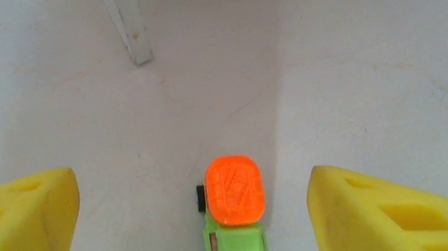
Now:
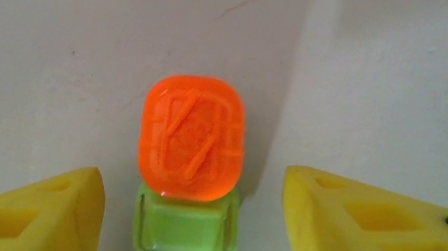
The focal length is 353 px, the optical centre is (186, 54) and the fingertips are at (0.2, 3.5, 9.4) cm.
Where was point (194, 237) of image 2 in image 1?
[248, 245]
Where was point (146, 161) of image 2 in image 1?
[215, 207]
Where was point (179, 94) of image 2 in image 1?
[225, 166]
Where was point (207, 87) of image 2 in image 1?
[239, 160]
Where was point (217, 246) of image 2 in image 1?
[261, 249]
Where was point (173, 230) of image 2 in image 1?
[235, 243]
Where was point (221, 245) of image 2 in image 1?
[262, 248]
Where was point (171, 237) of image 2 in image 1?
[235, 247]
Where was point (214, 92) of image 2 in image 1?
[242, 162]
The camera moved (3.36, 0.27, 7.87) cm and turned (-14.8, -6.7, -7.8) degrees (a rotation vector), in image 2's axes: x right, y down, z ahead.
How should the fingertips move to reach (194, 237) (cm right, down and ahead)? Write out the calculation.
In image 1: (248, 245)
Lens distortion: small
With the camera's turn undone = (248, 245) rotated by (14.8, 6.7, 7.8) degrees = (264, 151)
Shift in y = 151 - 237 = -86 px
Pixels from centre = 151 - 54 = 97 px
Depth = (focal length * move down - pixels from centre * move ahead) / shift = (353 * 0.27 - 97 * 7.87) / (-86) = (95.31 - 763.39) / (-86) = -668.08 / (-86) = 7.8 cm
Right of the camera = (x - centre x) * depth / focal length = (194 - 186) * 7.8 / 353 = 0.2 cm
Down from the camera = (y - centre y) * depth / focal length = (237 - 54) * 7.8 / 353 = 4.0 cm
From the fingertips = (right, down, depth) - fingertips = (0.2, 4.0, 7.8) - (0.2, 3.5, 9.4) = (0.0, 0.5, -1.6) cm
Between the fingers? yes
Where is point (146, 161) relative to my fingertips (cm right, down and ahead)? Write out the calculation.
In image 1: (215, 207)
Lens distortion: small
With the camera's turn undone = (215, 207) rotated by (14.8, 6.7, 7.8) degrees = (240, 114)
Shift in x = 240 - 146 = 94 px
Pixels from centre = 240 - 186 = 54 px
Depth = (focal length * move right - pixels from centre * move ahead) / shift = (353 * 3.36 - 54 * 7.87) / 94 = (1186.08 - 424.98) / 94 = 761.1 / 94 = 8.1 cm
Right of the camera = (x - centre x) * depth / focal length = (146 - 186) * 8.1 / 353 = -0.9 cm
Down from the camera = (y - centre y) * depth / focal length = (161 - 54) * 8.1 / 353 = 2.5 cm
From the fingertips = (right, down, depth) - fingertips = (-0.9, 2.5, 8.1) - (0.2, 3.5, 9.4) = (-1.1, -1.0, -1.3) cm
Between the fingers? maybe
